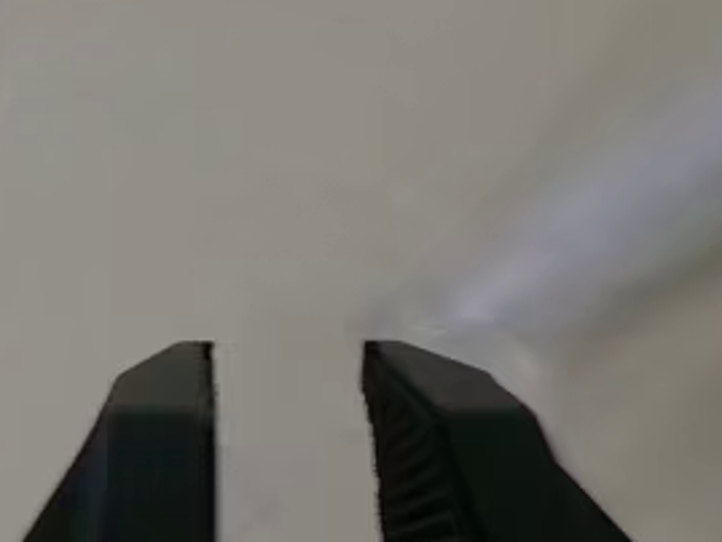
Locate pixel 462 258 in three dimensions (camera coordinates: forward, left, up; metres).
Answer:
(0.214, -0.019, 0.002)

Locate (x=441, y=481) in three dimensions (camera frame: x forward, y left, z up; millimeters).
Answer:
(74, -5, -14)

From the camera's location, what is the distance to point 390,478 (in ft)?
0.287

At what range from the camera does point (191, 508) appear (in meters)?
0.066

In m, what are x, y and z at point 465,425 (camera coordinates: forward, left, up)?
(0.078, -0.007, -0.011)

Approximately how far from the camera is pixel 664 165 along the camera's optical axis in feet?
0.602

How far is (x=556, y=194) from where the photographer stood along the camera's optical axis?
20.0 centimetres

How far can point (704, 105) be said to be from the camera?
0.180 m

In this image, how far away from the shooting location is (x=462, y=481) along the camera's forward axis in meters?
0.073

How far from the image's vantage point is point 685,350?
17.3 centimetres

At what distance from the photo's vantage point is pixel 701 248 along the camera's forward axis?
6.88 inches

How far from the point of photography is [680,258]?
17.7cm
